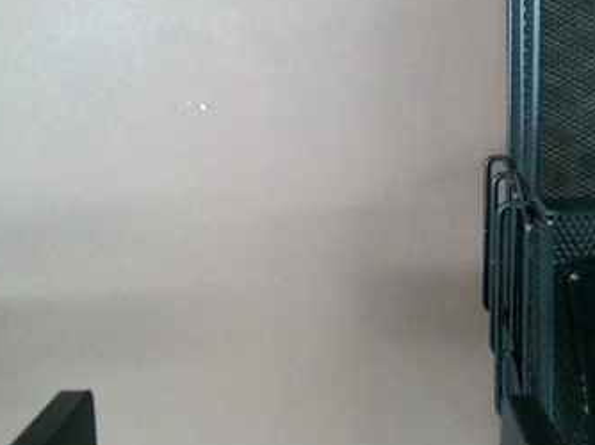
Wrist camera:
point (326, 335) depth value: 42.5cm
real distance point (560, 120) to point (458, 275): 10.6cm
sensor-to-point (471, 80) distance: 37.7cm
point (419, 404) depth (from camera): 42.4cm
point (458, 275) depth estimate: 40.2cm
